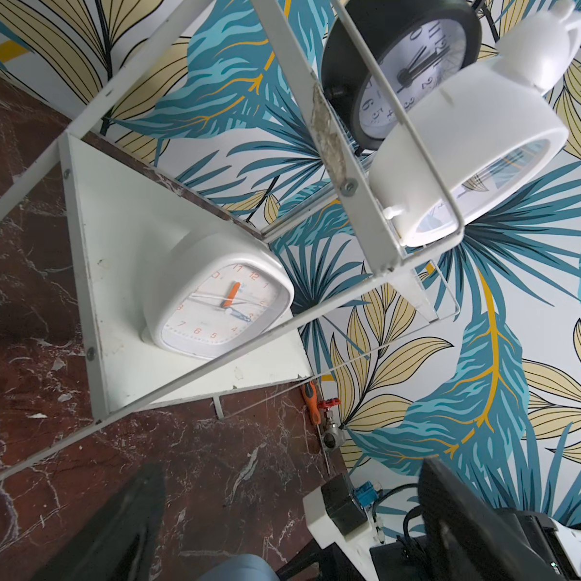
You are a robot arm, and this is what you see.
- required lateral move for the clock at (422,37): right
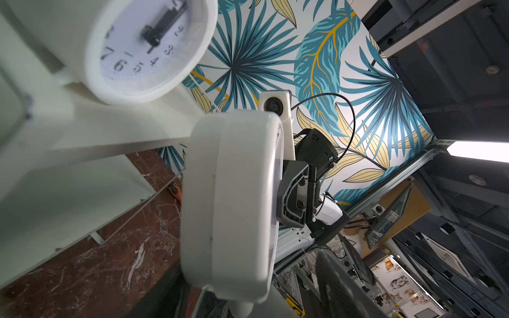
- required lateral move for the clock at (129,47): left
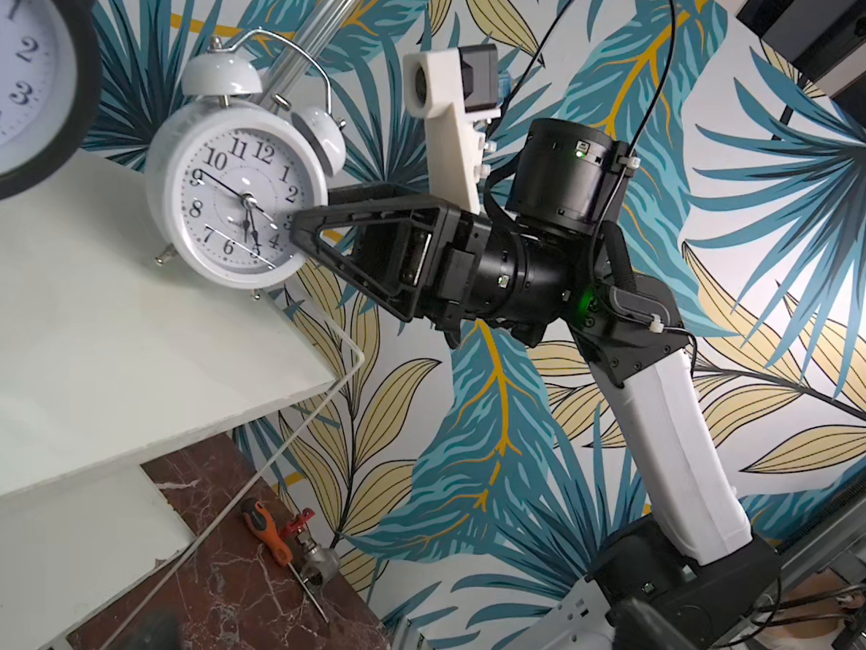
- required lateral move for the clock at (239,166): left
